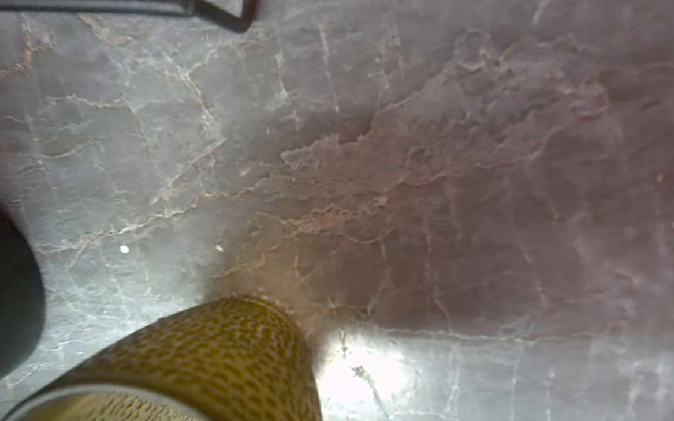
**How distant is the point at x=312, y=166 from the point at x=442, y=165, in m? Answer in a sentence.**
The real-world distance between the point at x=442, y=165 and the point at x=312, y=166 is approximately 0.042 m.

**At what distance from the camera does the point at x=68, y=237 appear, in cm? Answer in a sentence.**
In this image, the depth of the point at x=68, y=237 is roughly 14.0 cm.

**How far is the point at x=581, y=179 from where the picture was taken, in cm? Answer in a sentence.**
Along the camera's viewing axis, the point at x=581, y=179 is 13.2 cm out.

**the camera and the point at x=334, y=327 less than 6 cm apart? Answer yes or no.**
no

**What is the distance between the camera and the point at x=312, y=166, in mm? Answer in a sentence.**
Measured from the camera, the point at x=312, y=166 is 134 mm away.

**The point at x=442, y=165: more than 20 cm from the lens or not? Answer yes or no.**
no

